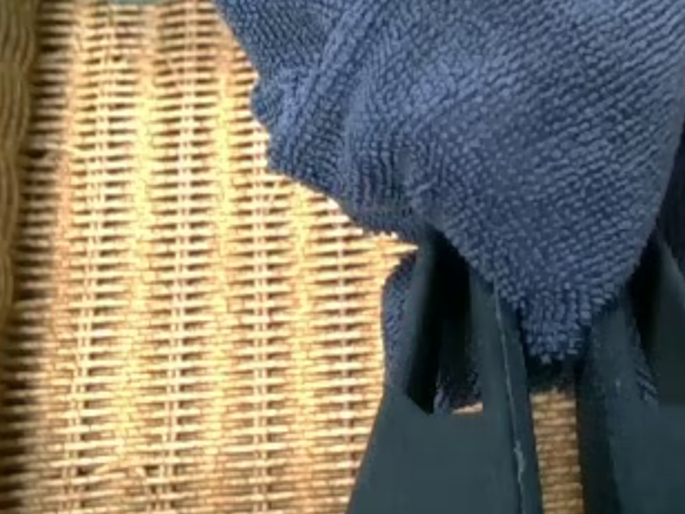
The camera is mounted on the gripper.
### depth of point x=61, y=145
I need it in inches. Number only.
11.3

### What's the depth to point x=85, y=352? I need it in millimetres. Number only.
267

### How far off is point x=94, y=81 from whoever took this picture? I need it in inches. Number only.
11.5

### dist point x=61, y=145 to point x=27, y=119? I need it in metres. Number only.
0.017

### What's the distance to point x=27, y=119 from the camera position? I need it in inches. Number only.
11.4

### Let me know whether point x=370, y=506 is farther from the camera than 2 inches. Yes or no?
yes

